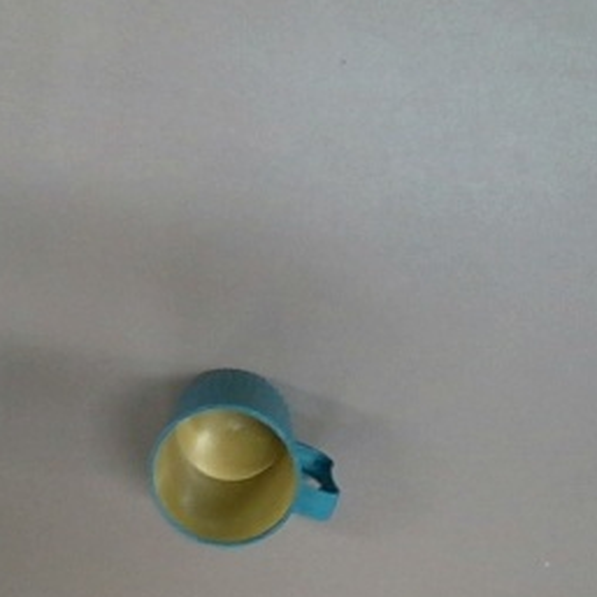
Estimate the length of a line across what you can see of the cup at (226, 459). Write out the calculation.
True size ≈ 9.7 cm
Edge pixels: (180, 399), (277, 527)
Apparent size = √((277 - 180)² + (527 - 399)²) = 161 px
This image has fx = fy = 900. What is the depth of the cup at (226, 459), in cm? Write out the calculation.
Distance from the camera = focal length · true size / apparent size = 900 · 9.7 / 161 = 54.2 cm
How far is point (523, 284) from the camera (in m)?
0.534
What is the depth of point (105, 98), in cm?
52.4
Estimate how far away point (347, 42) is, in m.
0.504
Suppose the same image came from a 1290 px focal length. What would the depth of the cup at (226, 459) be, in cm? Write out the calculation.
Distance from the camera = focal length · true size / apparent size = 1290 · 9.7 / 161 = 77.7 cm
